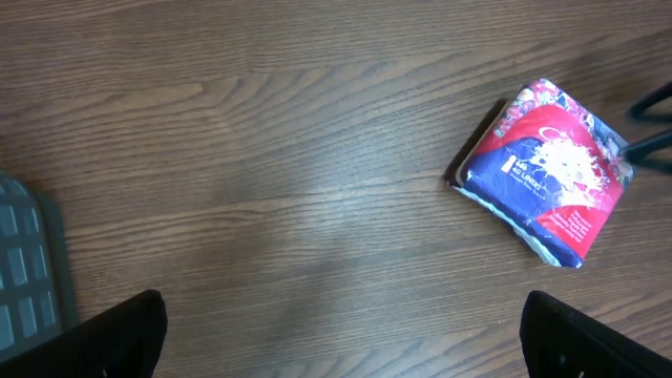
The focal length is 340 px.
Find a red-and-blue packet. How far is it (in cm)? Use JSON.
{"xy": [542, 171], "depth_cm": 29.6}
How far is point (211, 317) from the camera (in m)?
0.322
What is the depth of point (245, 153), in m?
0.334
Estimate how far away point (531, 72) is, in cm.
36.5
